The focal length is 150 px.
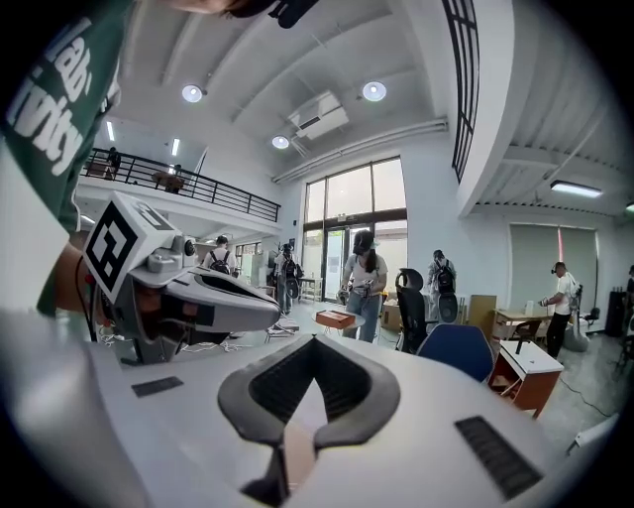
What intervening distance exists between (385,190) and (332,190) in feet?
5.849

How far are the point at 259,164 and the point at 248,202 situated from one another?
1.702m

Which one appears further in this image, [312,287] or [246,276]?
[246,276]

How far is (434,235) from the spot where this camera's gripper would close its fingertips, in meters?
3.740

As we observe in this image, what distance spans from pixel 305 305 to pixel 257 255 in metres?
2.946

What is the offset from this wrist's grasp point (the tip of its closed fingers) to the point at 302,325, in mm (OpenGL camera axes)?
(-266, -1212, -2636)

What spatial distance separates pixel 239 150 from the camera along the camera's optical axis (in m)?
4.286

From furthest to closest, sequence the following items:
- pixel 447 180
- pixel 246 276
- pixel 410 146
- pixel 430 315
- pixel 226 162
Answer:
pixel 246 276
pixel 226 162
pixel 410 146
pixel 447 180
pixel 430 315

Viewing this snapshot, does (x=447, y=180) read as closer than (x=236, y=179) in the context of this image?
Yes

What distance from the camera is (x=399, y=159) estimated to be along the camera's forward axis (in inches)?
134.39

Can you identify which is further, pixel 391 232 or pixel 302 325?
pixel 391 232

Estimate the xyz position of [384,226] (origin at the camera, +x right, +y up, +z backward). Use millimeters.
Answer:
(1810, 892, -3725)

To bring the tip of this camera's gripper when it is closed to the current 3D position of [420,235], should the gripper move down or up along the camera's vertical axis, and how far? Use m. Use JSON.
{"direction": "up", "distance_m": 0.611}

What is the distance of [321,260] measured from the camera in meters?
4.765

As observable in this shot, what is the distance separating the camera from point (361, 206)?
4112 mm

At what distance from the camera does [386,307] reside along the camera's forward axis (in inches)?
103.52

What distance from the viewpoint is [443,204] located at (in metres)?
2.621

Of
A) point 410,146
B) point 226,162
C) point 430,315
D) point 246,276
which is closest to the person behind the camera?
point 430,315

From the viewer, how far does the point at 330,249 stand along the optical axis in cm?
465.8

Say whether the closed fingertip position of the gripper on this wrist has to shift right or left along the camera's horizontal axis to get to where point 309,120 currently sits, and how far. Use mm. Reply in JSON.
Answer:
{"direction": "left", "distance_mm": 164}

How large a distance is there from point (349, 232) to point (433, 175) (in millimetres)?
2688

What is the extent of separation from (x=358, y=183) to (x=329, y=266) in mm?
2742

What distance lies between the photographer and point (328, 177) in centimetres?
483.5

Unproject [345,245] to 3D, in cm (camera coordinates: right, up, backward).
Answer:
(84.2, 43.3, -436.0)

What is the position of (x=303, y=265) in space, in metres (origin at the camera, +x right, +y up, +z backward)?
(-0.464, -0.183, -5.237)

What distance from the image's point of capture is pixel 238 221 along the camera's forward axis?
4472 mm

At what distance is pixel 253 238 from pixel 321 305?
193.17 inches
